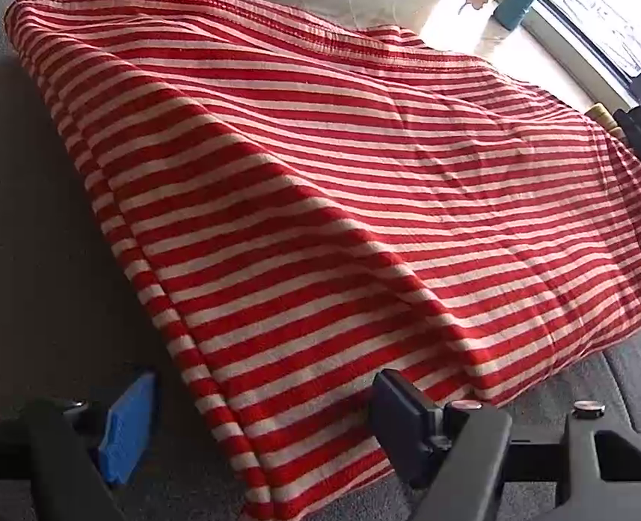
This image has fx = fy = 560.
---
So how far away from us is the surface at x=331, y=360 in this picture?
17.4 centimeters.

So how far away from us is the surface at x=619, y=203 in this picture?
39.0 centimeters.

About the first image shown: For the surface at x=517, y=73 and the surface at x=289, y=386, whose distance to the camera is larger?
The surface at x=517, y=73.

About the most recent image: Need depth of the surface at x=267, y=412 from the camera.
15.8 centimeters.

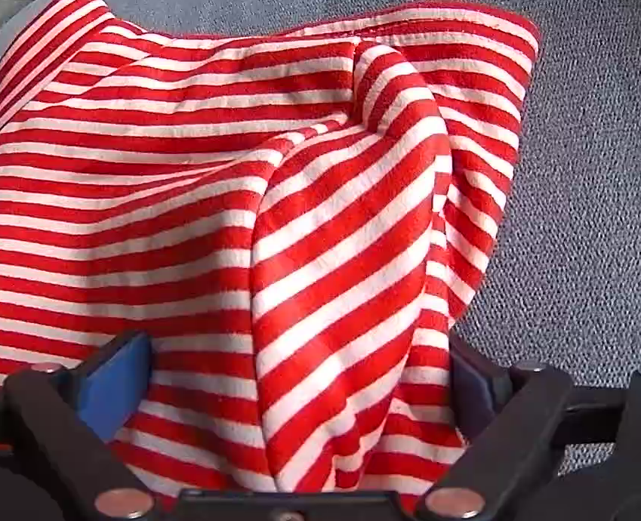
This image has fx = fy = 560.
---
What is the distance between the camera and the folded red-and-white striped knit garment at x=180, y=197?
13.5 centimeters.

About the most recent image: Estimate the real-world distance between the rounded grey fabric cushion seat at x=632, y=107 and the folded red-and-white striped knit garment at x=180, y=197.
14.1 centimeters.

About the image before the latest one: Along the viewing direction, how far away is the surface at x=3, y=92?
22.9 centimeters.

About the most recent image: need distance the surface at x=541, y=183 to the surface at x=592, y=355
5.6 centimeters.

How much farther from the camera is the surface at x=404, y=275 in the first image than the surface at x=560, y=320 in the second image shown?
4.4 centimeters.

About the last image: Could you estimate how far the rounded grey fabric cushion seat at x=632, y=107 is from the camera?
15.6 centimeters.

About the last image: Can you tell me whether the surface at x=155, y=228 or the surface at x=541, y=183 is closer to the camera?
The surface at x=155, y=228.

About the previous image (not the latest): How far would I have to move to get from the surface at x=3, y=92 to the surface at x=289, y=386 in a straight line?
19.5 centimeters.

